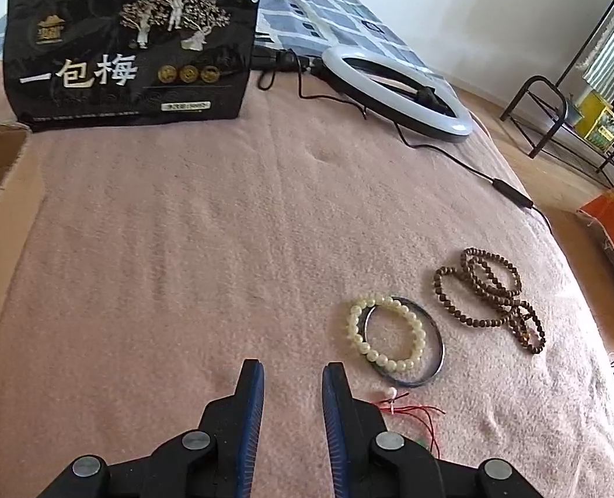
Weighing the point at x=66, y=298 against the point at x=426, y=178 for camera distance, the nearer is the point at x=66, y=298.
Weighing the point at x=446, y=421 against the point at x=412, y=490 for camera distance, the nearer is the point at x=412, y=490.
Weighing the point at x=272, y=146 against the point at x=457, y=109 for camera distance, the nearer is the point at x=272, y=146.
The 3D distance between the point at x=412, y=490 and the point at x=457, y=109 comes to 58.5 cm.
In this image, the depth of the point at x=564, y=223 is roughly 127.8 cm.
